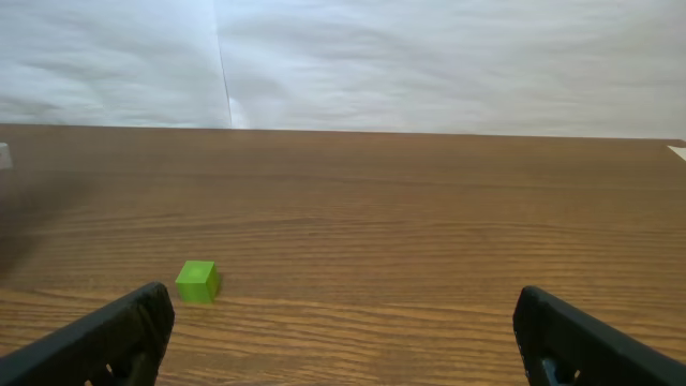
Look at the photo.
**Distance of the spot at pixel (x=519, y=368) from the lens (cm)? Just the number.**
26.0

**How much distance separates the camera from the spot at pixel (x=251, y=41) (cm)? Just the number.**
56.3

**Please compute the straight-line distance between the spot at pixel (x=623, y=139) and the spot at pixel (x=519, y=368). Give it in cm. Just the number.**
56.2

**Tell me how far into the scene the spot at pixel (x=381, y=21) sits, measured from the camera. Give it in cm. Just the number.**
53.9

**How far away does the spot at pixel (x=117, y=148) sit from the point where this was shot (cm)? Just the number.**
57.7

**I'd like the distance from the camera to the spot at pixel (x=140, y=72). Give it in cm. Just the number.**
60.0

